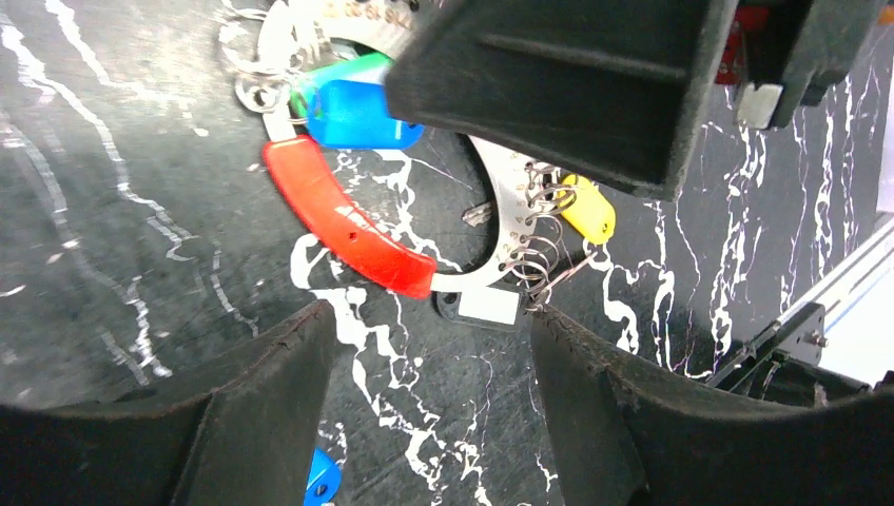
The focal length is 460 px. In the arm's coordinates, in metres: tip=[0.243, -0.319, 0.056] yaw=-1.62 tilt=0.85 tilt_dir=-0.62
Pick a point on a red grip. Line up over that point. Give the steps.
Red grip: at (370, 252)
Going straight down, the gripper lands at: (389, 290)
Error right in the image ~ -0.008 m
Error up in the image ~ 0.016 m
Image right, in the arm's axes = (cos(yaw), sin(yaw)) = (cos(-1.62), sin(-1.62)) = (-0.049, -0.999)
Image up, in the arm's axes = (-sin(yaw), cos(yaw)) = (0.999, -0.049)
Move = error right * image right + error up * image up = -0.008 * (-0.049, -0.999) + 0.016 * (0.999, -0.049) = (0.016, 0.007) m
New position = tip + move = (0.243, -0.319) + (0.016, 0.007) = (0.259, -0.312) m
Length of the move = sqrt(0.016**2 + 0.007**2) = 0.017 m
Lined up to begin with (within 0.02 m)? 0.017 < 0.02, so yes
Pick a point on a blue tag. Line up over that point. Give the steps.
Blue tag: at (352, 123)
Going straight down, the gripper lands at: (389, 290)
Error right in the image ~ -0.016 m
Error up in the image ~ 0.060 m
Image right, in the arm's axes = (cos(yaw), sin(yaw)) = (cos(-1.62), sin(-1.62)) = (-0.049, -0.999)
Image up, in the arm's axes = (-sin(yaw), cos(yaw)) = (0.999, -0.049)
Move = error right * image right + error up * image up = -0.016 * (-0.049, -0.999) + 0.060 * (0.999, -0.049) = (0.061, 0.013) m
New position = tip + move = (0.243, -0.319) + (0.061, 0.013) = (0.304, -0.306) m
Length of the move = sqrt(0.061**2 + 0.013**2) = 0.062 m
Lined up to begin with (within 0.02 m)? 0.062 >= 0.02, so no
